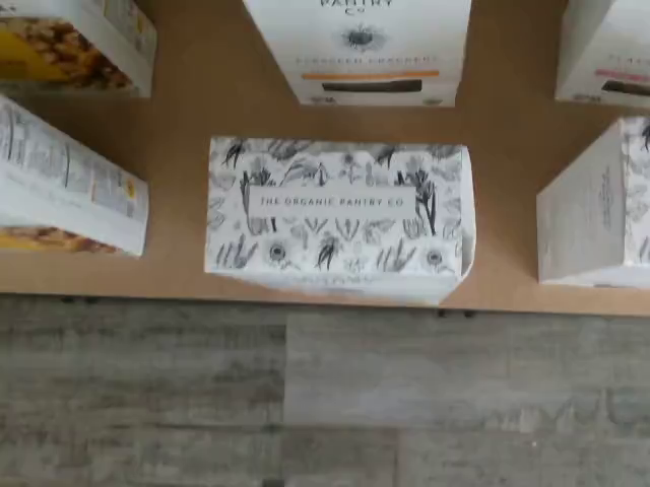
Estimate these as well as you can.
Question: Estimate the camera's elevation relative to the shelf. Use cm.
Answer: 45.6 cm

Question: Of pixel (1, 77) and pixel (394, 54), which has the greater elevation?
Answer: Pixel (394, 54)

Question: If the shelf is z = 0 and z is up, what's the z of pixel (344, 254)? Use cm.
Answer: 18.5 cm

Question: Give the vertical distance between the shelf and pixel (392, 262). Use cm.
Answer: 18.4 cm

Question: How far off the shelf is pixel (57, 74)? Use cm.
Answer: 5.3 cm

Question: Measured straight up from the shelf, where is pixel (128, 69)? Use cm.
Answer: 4.3 cm

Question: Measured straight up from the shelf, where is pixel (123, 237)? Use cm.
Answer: 4.0 cm

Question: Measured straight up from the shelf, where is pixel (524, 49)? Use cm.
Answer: 0.0 cm

